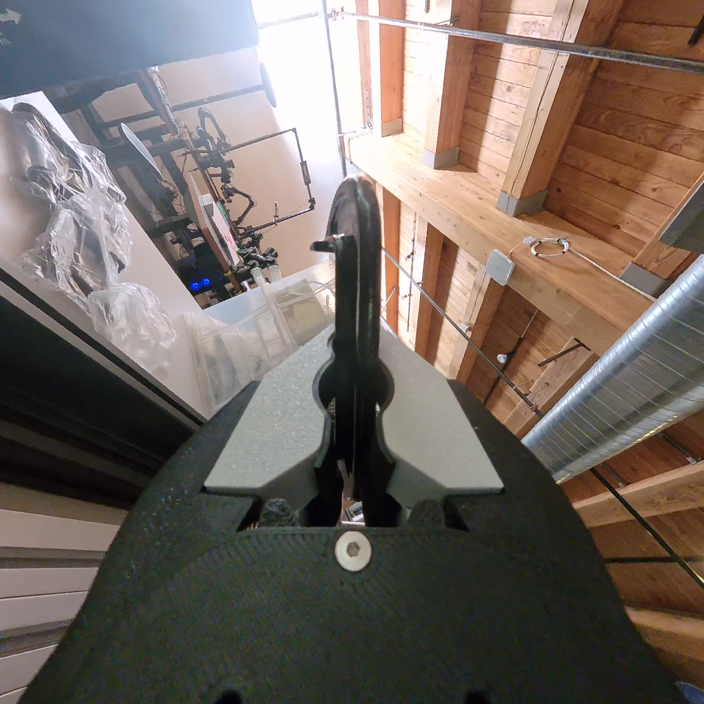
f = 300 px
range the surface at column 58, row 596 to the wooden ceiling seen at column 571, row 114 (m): 3.22
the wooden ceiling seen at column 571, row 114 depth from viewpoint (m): 2.14
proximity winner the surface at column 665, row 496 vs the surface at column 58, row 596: surface at column 58, row 596
